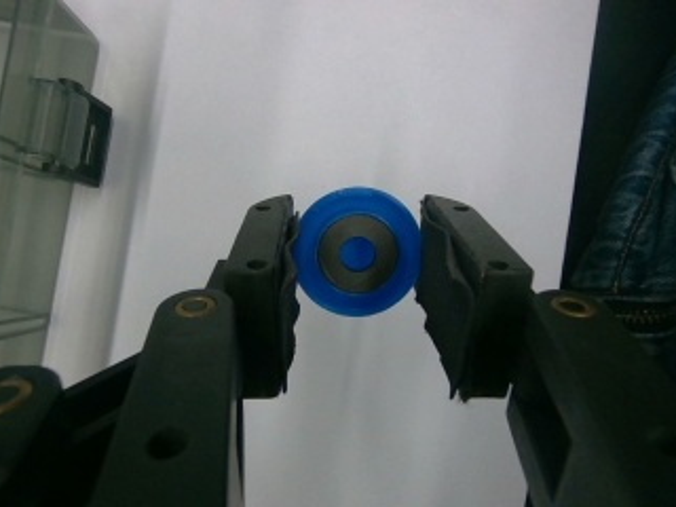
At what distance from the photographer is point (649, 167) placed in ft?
0.65

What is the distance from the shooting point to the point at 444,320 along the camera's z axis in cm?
8.9

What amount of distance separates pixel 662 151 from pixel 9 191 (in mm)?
241

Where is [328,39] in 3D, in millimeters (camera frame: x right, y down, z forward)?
(-3, -72, 154)

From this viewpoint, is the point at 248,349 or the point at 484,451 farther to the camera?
the point at 484,451

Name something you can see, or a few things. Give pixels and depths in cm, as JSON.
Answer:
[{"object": "blue disc", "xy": [355, 254], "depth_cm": 9.5}]

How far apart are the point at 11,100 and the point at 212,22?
70mm

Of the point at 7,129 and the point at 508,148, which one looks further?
the point at 508,148

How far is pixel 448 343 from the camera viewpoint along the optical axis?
0.09 meters

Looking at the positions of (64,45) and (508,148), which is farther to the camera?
(508,148)

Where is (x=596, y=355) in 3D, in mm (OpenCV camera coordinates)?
(35, 14, 63)

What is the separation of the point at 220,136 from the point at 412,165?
0.07 metres

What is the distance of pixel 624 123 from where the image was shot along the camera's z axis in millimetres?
217

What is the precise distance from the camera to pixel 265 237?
8.7cm

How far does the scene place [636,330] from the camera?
0.18 m

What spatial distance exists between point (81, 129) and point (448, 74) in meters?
0.12

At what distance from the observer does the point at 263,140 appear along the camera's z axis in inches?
6.03

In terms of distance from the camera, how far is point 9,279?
12.3cm
